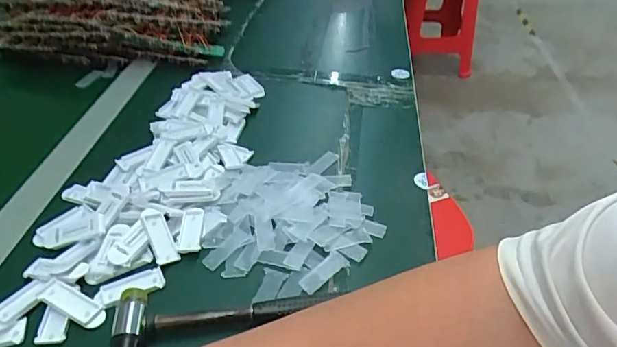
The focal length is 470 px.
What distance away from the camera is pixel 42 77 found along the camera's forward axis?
27.96 inches

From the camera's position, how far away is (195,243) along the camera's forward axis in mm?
432

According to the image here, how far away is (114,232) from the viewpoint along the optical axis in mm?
440

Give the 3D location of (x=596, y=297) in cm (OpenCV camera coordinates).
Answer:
(16.3, 7.0, 26.4)

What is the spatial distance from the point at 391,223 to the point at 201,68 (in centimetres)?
37.4

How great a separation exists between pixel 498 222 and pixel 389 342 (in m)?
1.39

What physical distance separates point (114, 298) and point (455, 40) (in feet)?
8.08

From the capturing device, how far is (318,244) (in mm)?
441

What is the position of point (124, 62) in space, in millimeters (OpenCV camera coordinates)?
(-279, -169, 708)

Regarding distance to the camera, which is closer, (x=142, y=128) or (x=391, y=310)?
(x=391, y=310)

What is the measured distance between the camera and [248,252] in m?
0.43

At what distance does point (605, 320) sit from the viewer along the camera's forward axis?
0.861ft

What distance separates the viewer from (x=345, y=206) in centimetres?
48.6

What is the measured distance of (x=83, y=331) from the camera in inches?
14.73

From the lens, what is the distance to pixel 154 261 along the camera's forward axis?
0.42 m

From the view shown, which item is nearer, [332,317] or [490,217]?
[332,317]

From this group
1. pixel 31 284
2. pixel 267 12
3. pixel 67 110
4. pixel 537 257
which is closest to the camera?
pixel 537 257

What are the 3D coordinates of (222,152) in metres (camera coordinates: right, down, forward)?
(-0.100, -0.024, 0.544)

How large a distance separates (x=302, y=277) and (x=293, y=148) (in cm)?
24.1

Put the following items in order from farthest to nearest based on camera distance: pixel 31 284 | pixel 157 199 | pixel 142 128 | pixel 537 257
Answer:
pixel 142 128 → pixel 157 199 → pixel 31 284 → pixel 537 257

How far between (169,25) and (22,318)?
471mm

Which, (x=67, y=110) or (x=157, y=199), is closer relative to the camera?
(x=157, y=199)

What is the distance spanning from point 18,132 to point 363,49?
0.57m
